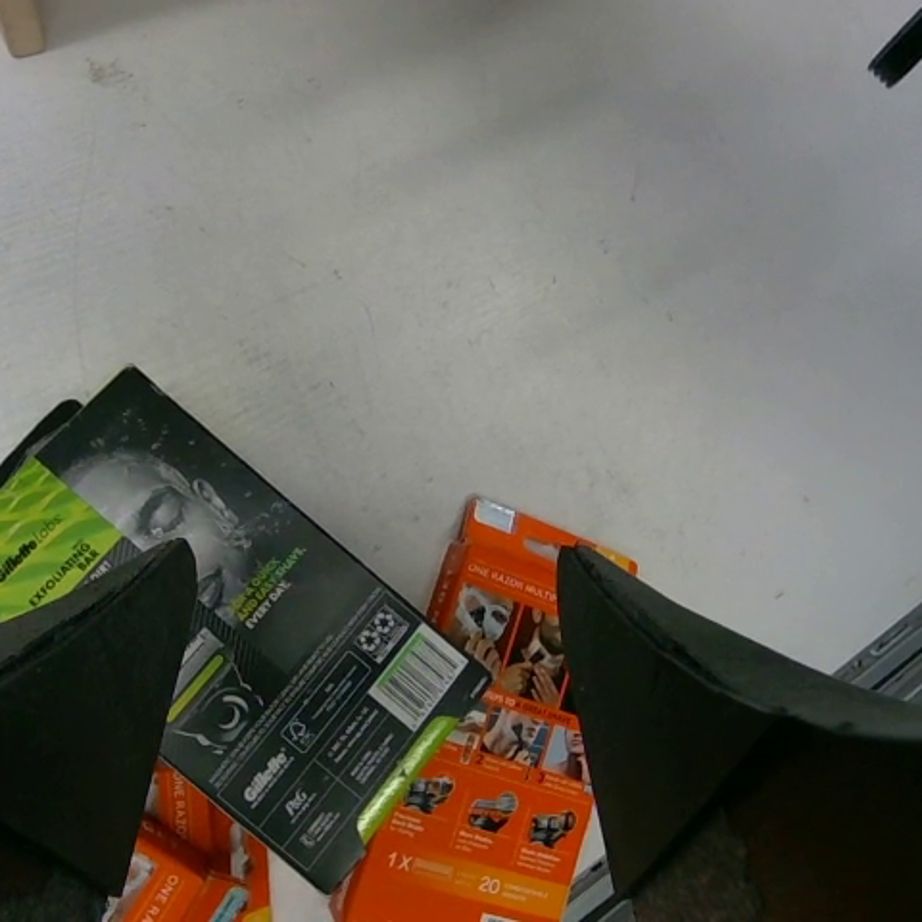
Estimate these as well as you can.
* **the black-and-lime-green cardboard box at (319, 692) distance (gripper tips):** 13.7 centimeters
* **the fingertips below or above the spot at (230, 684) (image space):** above
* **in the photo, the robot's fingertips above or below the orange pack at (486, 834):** above
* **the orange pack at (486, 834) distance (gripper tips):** 23.5 centimeters
